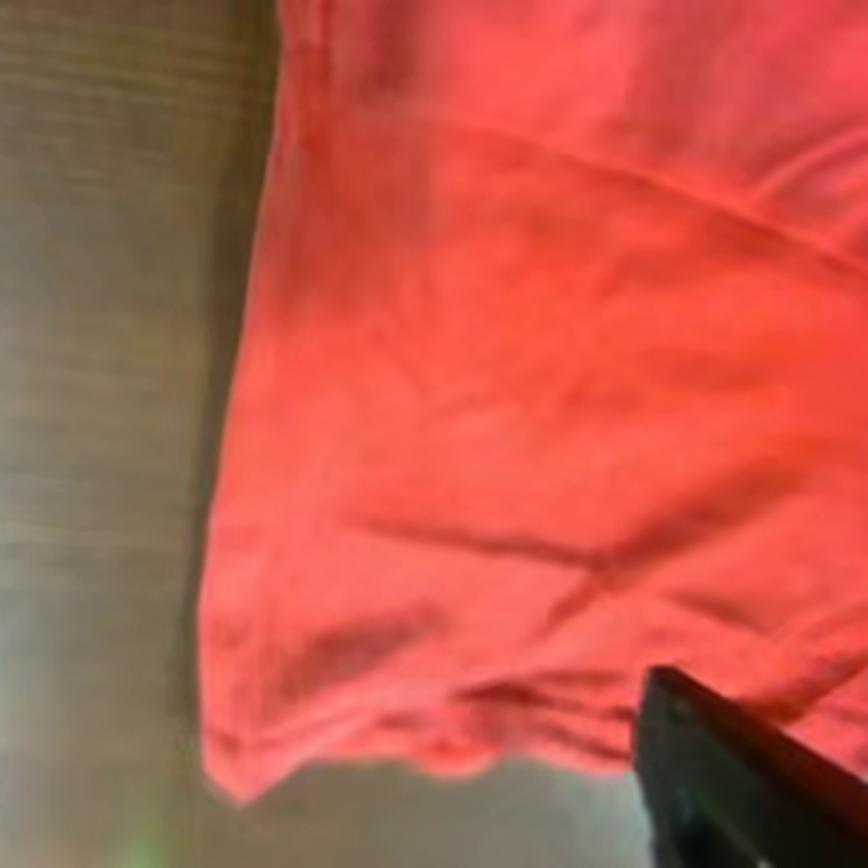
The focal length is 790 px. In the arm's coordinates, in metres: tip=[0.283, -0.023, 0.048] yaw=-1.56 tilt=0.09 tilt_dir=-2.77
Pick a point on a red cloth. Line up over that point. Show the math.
Red cloth: at (661, 411)
Spot straight below the gripper: (305, 456)
Offset right in the picture ~ 0.066 m
Offset up in the picture ~ 0.008 m
Picture right, in the arm's axes = (cos(yaw), sin(yaw)) = (cos(-1.56), sin(-1.56)) = (0.011, -1.000)
Picture up, in the arm's axes = (-sin(yaw), cos(yaw)) = (1.000, 0.011)
Move = offset right * picture right + offset up * picture up = 0.066 * (0.011, -1.000) + 0.008 * (1.000, 0.011) = (0.009, -0.066) m
Target = tip + move = (0.283, -0.023) + (0.009, -0.066) = (0.292, -0.089) m
Distance to move = sqrt(0.009**2 + (-0.066)**2) = 0.067 m
Already lined up (within 0.02 m)? 0.067 >= 0.02, so no
